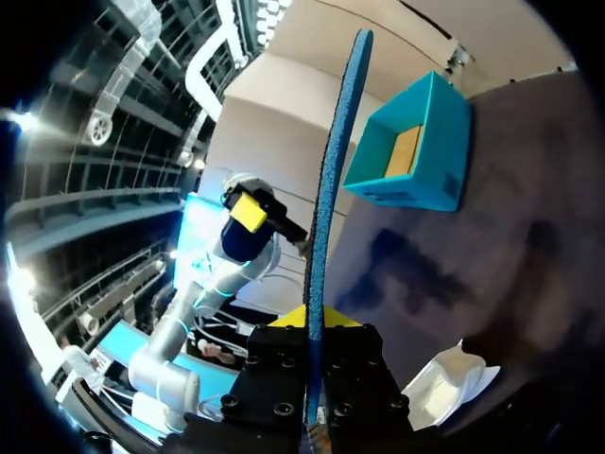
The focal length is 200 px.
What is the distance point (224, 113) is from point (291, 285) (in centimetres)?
179.2

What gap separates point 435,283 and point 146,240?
7.19m

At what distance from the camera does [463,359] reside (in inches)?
5.59

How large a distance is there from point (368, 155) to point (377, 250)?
1.089 feet

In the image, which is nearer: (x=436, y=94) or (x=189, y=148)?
(x=436, y=94)

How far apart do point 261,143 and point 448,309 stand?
1.72m

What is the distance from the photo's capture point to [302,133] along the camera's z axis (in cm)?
148.7

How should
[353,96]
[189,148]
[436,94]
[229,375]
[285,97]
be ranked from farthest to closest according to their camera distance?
[189,148] > [229,375] > [285,97] > [436,94] > [353,96]

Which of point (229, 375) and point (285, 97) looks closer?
point (285, 97)

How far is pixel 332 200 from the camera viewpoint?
7.3cm

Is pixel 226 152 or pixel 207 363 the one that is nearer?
pixel 226 152

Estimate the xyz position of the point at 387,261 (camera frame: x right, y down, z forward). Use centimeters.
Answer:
(19.3, 7.8, 51.1)

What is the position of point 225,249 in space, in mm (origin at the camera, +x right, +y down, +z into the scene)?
(-136, 25, 277)

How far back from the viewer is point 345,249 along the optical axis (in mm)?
795

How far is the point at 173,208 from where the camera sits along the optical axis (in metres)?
5.42

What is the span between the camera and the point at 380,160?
2.164ft

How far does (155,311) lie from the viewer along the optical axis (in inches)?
177.17

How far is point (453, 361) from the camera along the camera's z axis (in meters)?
0.14

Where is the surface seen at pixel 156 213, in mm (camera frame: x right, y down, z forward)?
(-4844, -593, 4613)

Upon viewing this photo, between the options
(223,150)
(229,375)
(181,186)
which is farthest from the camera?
(181,186)

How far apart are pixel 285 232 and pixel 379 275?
340 millimetres

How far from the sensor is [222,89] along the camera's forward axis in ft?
14.90

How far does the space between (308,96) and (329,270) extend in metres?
1.45
